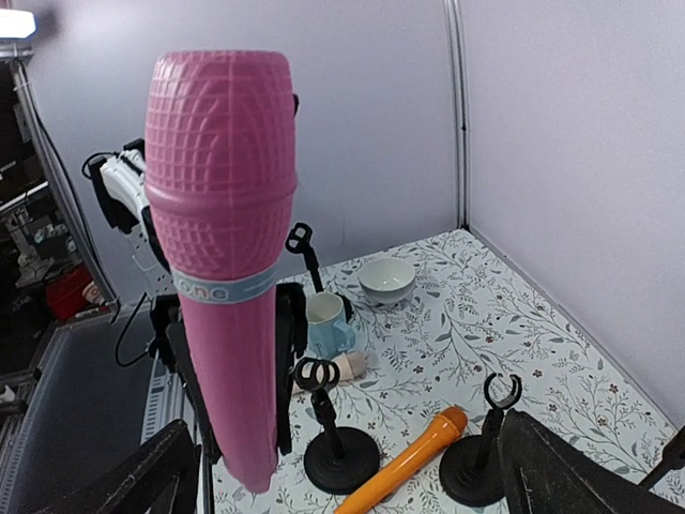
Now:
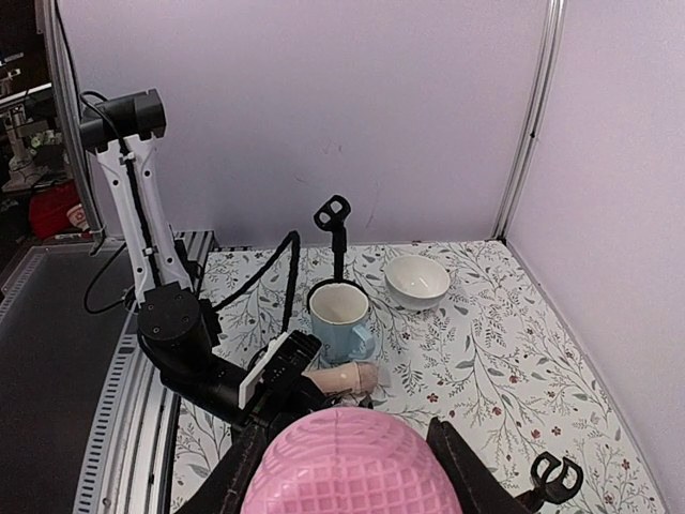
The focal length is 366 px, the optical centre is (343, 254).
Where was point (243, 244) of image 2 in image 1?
hidden
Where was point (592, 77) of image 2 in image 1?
[495, 63]
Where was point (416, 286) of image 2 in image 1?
[389, 283]
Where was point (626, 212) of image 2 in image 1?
[552, 169]
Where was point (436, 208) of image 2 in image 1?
[397, 215]
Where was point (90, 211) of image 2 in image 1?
[103, 286]
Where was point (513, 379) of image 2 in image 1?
[489, 339]
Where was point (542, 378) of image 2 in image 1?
[516, 333]
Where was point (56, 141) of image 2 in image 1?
[57, 233]
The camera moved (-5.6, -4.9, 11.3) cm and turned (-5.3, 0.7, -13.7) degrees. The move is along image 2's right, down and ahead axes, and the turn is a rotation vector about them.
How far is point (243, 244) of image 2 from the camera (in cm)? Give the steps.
Same point in image 1: hidden, so can't triangulate
Depth ≈ 85.9 cm
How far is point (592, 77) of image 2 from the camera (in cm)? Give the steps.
Same point in image 1: (495, 63)
Lens distortion: too large to triangulate
Depth ≈ 53.2 cm
